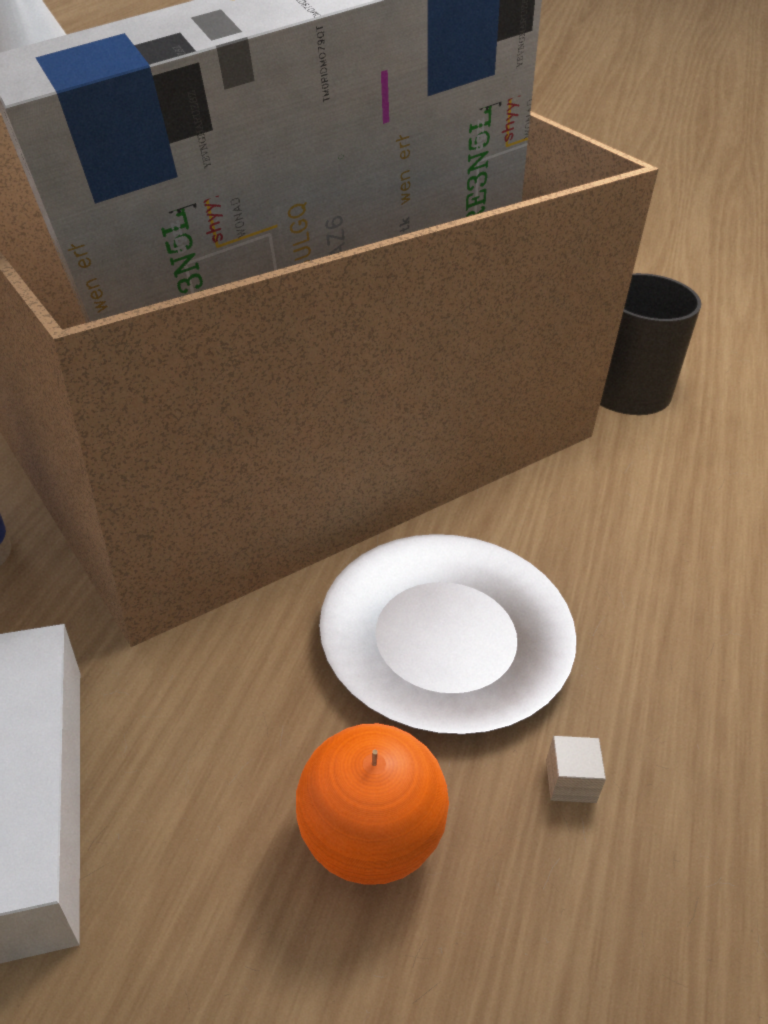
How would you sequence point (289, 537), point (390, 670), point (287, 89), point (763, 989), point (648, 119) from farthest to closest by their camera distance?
point (648, 119) > point (289, 537) > point (390, 670) > point (287, 89) > point (763, 989)

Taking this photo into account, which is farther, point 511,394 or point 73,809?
point 511,394

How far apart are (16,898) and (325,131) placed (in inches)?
16.04

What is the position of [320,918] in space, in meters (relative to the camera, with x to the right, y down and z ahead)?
(-0.031, 0.198, 0.426)

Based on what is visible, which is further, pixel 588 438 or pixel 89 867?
pixel 588 438

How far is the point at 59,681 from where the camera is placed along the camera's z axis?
466 mm

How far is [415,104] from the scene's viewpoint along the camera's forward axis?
491 millimetres

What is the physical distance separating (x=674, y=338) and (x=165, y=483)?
0.43 metres

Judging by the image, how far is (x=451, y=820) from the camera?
1.531 ft

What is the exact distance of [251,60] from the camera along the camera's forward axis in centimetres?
42.9

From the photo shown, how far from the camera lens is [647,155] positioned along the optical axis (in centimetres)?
118.8

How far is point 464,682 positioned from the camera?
528 mm

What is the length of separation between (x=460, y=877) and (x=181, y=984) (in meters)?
0.14

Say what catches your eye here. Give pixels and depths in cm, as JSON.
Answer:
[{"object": "mug", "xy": [650, 345], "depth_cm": 69.8}]

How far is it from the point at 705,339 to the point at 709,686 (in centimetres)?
42.1

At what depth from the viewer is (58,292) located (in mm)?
694

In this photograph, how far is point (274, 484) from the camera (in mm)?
533

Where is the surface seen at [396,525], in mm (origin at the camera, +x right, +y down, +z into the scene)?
(9, 10, 632)
